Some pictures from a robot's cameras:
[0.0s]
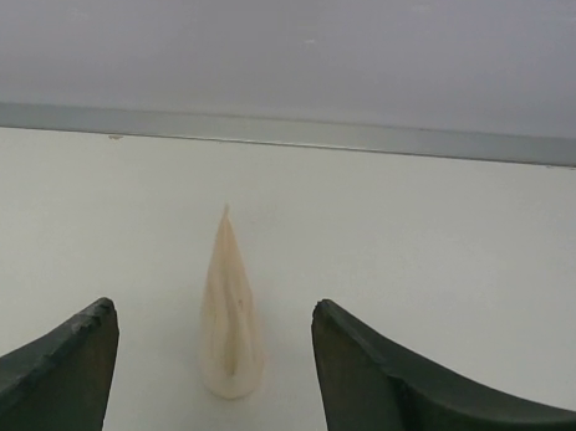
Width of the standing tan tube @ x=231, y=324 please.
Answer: About 3 cm.
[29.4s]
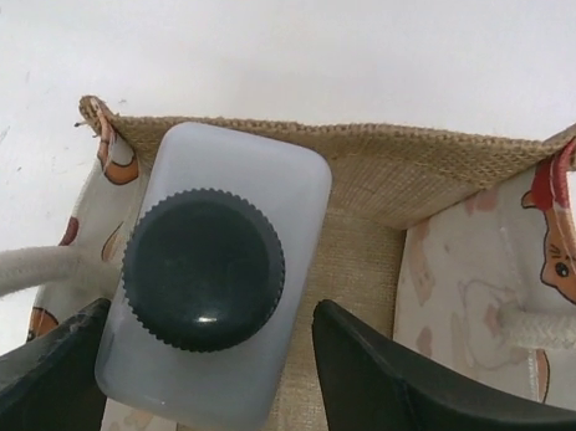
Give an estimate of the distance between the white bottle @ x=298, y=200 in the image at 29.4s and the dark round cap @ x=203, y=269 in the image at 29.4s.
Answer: Looks like 3 cm.
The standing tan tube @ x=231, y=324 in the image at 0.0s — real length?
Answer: It's about 11 cm long.
